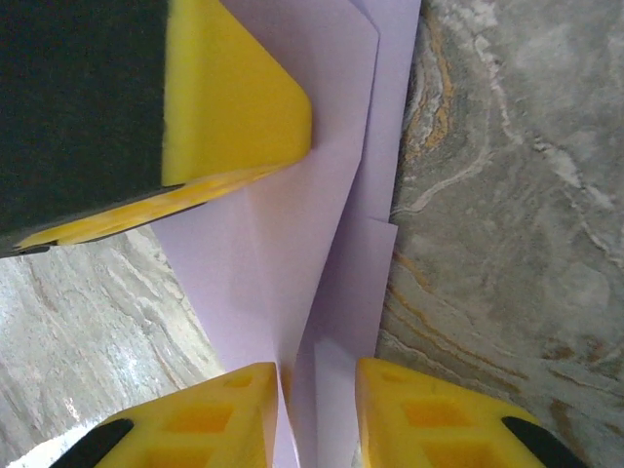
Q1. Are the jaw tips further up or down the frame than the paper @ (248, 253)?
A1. down

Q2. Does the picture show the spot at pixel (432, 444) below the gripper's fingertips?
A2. yes

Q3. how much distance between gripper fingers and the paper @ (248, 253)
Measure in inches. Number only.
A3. 1.6

